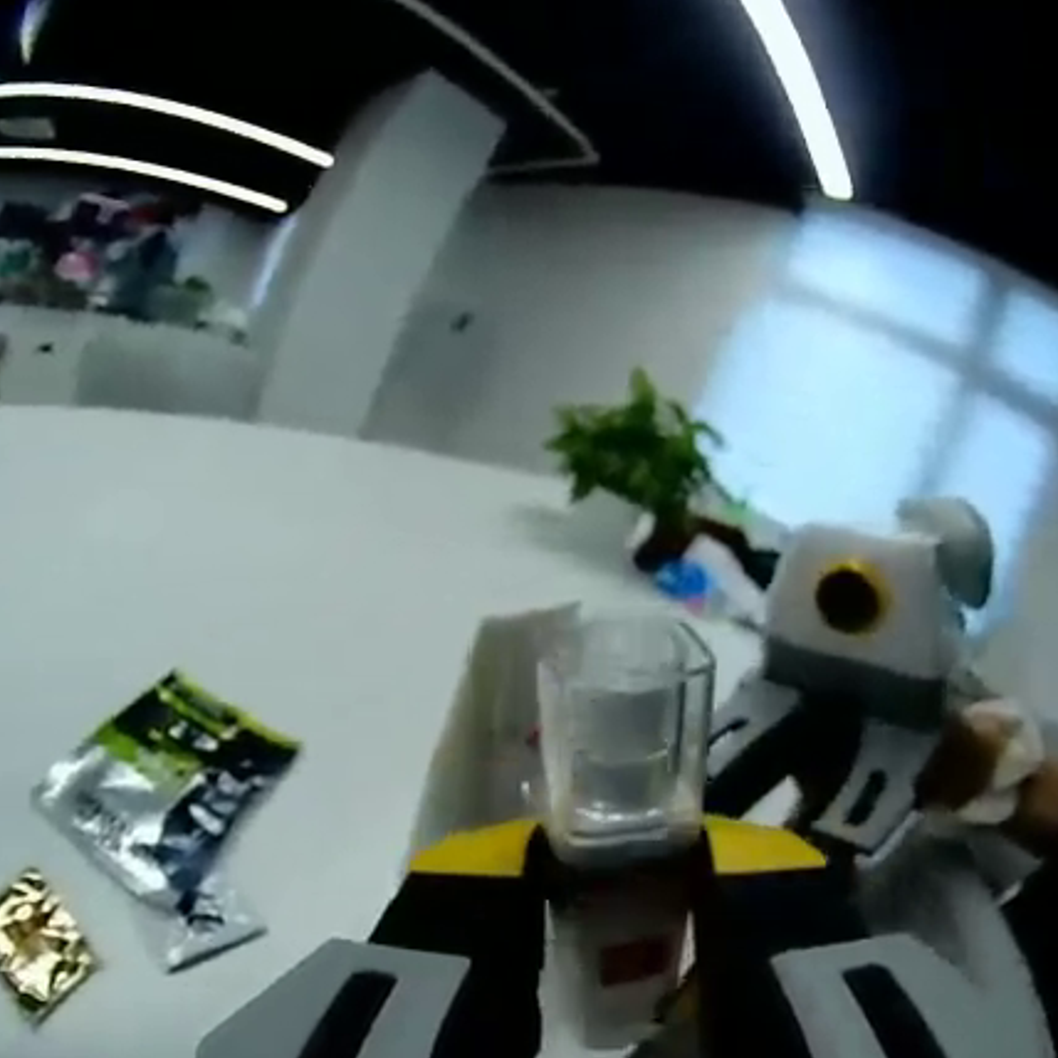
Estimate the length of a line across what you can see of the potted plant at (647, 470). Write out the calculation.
True size ≈ 35.2 cm
Opposite edges: (583, 406), (699, 521)
Size in pixels = √((699 - 583)² + (521 - 406)²) = 163 px
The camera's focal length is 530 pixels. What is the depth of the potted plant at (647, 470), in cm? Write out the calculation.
Distance from the camera = focal length × true size / size in pixels = 530 × 35.2 / 163 = 114.5 cm
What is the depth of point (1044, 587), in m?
1.735
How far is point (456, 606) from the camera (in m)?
0.579
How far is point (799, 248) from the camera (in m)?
2.086
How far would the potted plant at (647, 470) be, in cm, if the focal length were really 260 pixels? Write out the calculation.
Distance from the camera = focal length × true size / size in pixels = 260 × 35.2 / 163 = 56.1 cm
